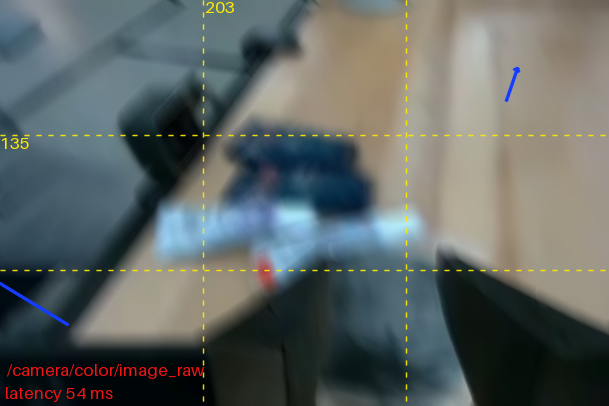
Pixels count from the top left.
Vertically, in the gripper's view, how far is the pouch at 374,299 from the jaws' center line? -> The gripper's vertical error to the pouch at 374,299, expressed in its own frame, is 6.6 centimetres down.
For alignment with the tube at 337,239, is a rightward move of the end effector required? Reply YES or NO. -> NO
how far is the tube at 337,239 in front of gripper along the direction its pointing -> Depth-wise, along the approach, the tube at 337,239 lies in front of the fingers by 9.7 centimetres.
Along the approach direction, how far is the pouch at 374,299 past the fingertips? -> The pouch at 374,299 lies ahead of the gripper tips, along the gripper axis, by 7.7 centimetres.
